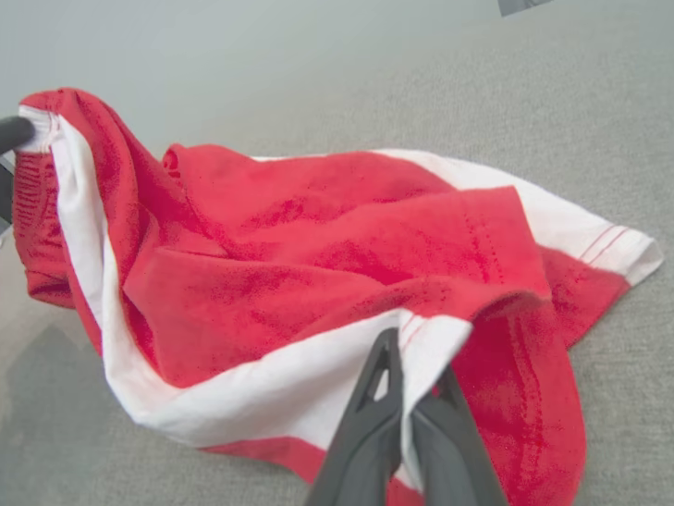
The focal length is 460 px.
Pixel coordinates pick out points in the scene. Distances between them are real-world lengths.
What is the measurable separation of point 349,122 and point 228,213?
137mm

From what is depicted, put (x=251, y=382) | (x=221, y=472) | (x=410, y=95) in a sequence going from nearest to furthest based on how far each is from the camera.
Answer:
(x=251, y=382) → (x=221, y=472) → (x=410, y=95)

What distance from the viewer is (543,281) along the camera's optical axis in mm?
126

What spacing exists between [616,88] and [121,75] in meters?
0.808

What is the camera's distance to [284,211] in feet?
0.705

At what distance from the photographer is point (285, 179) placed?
23.1cm

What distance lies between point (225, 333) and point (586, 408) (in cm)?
11.6

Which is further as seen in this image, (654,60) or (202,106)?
(202,106)

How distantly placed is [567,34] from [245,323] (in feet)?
0.862

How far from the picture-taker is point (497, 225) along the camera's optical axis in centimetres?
13.9

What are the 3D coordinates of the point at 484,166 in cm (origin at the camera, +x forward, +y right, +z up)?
(20.1, 6.5, 3.8)

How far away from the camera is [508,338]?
123 mm

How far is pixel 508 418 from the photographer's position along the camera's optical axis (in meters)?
0.116

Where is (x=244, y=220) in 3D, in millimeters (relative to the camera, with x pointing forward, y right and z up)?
(216, -41, 14)

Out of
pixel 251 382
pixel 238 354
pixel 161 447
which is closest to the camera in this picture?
pixel 251 382

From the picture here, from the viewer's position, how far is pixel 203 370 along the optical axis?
0.159 metres

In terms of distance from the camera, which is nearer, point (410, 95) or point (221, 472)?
point (221, 472)

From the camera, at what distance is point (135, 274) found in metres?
0.182

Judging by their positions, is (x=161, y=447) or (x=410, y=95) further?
(x=410, y=95)

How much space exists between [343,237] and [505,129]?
0.384 ft

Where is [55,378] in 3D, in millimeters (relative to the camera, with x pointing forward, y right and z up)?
(276, -161, -73)

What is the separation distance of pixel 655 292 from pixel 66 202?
219 millimetres

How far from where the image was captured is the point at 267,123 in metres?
0.407
